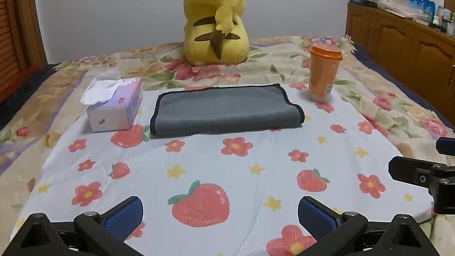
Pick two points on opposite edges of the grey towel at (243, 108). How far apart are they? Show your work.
True size ≈ 30.0 cm
Edge pixels: (153, 115), (295, 104)
Apparent size = √((295 - 153)² + (115 - 104)²) = 142 px
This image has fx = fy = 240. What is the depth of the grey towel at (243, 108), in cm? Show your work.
Distance from the camera = focal length × true size / apparent size = 240 × 30.0 / 142 = 50.7 cm
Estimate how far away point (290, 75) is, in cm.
72.9
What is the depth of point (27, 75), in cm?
67.7
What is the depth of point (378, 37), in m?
1.371
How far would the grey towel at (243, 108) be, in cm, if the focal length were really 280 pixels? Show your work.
Distance from the camera = focal length × true size / apparent size = 280 × 30.0 / 142 = 59.2 cm
